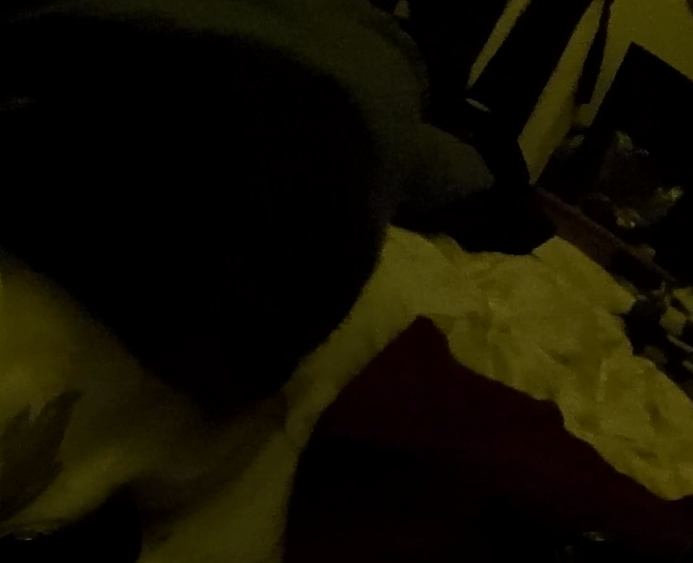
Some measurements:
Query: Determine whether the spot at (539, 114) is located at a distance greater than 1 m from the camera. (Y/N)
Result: Y
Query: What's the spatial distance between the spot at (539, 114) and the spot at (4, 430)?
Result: 2.101 m
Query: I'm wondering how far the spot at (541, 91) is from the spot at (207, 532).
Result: 2.066 m
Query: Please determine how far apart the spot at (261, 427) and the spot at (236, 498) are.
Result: 0.031 m
